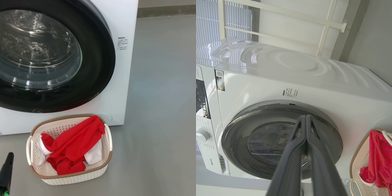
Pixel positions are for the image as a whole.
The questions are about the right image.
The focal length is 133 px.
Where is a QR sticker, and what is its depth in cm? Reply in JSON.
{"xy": [219, 79], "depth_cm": 39.9}
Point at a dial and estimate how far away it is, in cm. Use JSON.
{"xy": [202, 135], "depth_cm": 51.8}
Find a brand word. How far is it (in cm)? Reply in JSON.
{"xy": [211, 161], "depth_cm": 64.0}
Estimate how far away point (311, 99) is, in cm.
43.6
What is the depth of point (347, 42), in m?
1.01
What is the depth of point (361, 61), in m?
0.89
